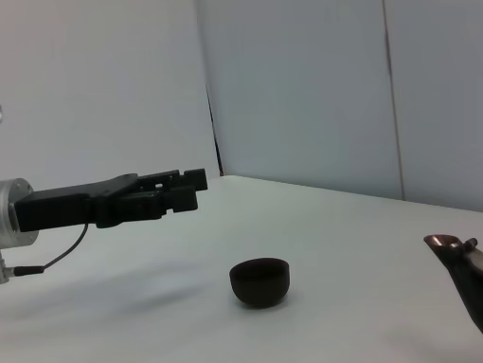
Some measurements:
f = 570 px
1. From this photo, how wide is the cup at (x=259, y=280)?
4.8 cm
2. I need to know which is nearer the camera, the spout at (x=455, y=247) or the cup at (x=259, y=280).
the spout
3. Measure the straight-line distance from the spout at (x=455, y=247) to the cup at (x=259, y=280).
19.7 cm
